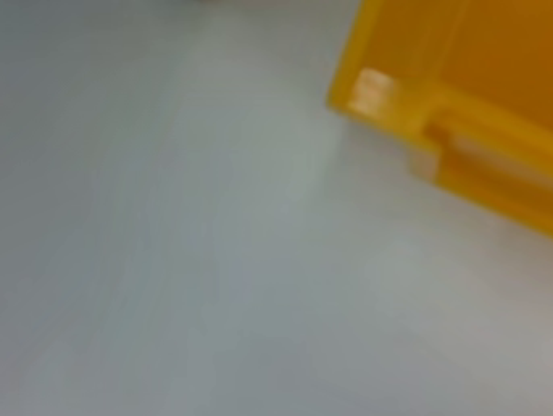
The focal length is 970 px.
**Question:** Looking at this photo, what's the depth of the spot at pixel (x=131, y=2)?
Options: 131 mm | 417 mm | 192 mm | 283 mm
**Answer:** 192 mm

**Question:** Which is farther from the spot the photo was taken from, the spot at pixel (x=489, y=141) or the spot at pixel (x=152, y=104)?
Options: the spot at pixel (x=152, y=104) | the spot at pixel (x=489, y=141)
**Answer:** the spot at pixel (x=152, y=104)

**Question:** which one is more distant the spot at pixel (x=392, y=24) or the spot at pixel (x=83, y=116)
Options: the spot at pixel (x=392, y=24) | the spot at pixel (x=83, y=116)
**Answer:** the spot at pixel (x=83, y=116)

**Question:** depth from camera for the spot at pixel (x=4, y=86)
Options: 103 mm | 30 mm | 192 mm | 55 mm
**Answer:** 192 mm

